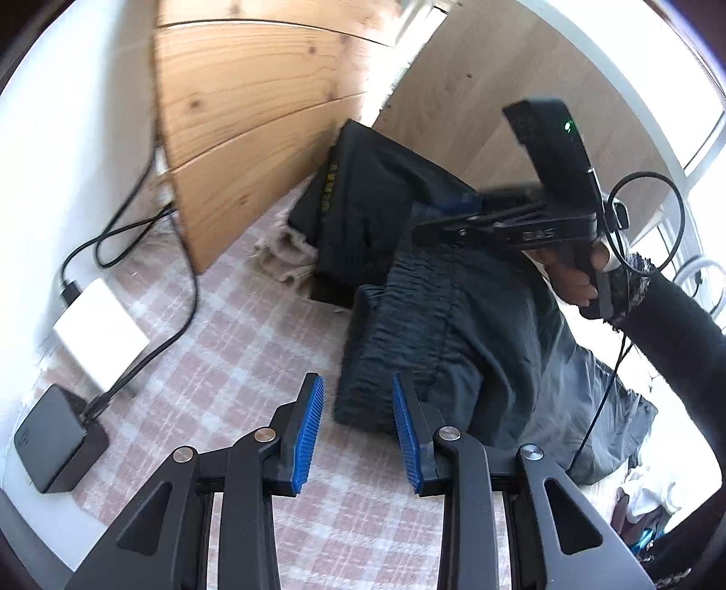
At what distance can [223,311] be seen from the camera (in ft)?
0.65

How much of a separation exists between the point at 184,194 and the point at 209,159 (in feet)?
0.10

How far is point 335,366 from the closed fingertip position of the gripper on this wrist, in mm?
89

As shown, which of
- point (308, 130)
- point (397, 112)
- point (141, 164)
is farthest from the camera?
point (397, 112)

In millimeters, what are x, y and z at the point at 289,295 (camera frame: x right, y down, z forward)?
(-60, -8, 231)

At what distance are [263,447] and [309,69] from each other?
0.972 feet

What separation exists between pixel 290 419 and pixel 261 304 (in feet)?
0.49

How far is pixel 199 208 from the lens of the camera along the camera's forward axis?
170 millimetres

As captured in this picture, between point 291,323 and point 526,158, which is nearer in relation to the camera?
point 291,323

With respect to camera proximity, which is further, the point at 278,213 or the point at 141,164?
the point at 278,213

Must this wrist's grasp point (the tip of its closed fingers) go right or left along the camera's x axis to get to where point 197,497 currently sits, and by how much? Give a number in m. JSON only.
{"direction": "left", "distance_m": 0.044}

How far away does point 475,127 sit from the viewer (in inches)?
13.79

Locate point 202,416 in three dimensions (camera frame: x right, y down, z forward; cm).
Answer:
(-10.6, 7.6, 15.5)

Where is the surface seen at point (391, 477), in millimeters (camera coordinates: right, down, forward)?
(24, 134, 186)

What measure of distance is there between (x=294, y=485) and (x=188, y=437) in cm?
13.3

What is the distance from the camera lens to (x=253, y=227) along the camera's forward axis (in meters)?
0.25

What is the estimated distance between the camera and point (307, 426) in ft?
0.27

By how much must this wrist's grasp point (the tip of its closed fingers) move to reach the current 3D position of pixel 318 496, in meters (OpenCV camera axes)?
(-0.029, 0.098, 0.029)

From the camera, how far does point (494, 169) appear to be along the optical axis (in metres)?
0.38

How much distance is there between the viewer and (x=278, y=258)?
228 mm

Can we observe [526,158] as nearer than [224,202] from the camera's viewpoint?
No

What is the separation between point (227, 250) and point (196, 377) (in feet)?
0.39

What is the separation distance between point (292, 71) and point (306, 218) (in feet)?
0.46

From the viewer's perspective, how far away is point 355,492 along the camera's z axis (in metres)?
0.17

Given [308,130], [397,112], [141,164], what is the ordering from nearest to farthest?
[141,164]
[308,130]
[397,112]

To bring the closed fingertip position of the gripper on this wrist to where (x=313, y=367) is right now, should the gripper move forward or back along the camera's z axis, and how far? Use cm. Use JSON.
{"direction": "forward", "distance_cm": 7.8}

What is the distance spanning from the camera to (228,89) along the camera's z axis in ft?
0.43
